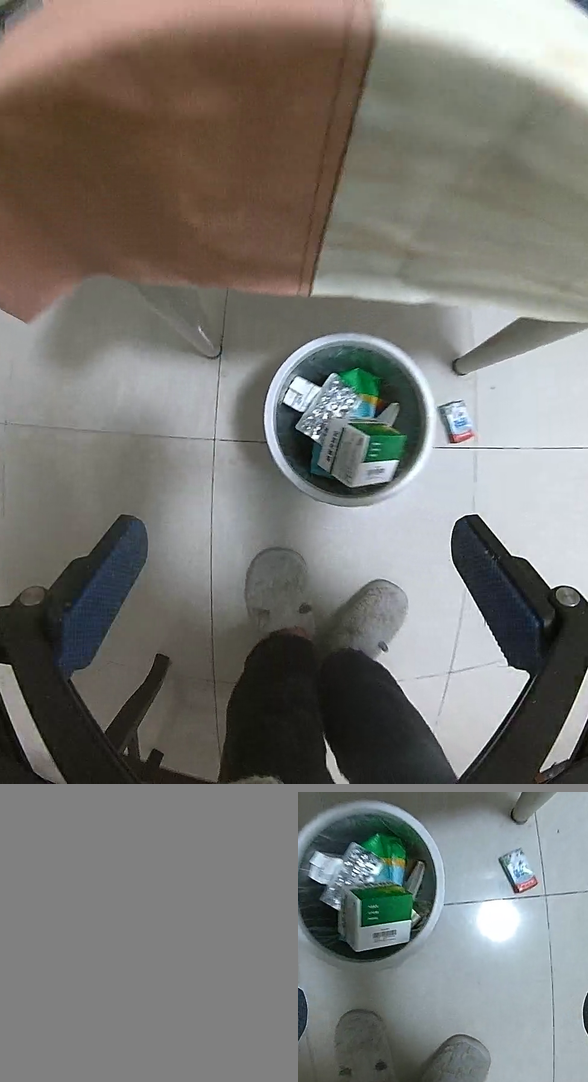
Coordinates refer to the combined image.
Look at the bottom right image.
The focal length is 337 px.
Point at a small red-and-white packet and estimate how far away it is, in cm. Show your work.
Location: (518, 870)
Opposite edges: (508, 852), (528, 890)
Apparent size = sqrt((528 - 508)**2 + (890 - 852)**2) = 43 px
Actual size ~ 9.3 cm
Distance = focal length * actual size / apparent size = 337 * 9.3 / 43 = 72.9 cm
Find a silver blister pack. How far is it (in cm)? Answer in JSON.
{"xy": [353, 872], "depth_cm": 54.3}
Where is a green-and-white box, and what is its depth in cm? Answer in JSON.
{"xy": [380, 917], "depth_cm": 48.3}
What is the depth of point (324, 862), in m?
0.523
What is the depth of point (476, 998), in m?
0.732
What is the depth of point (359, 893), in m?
0.483
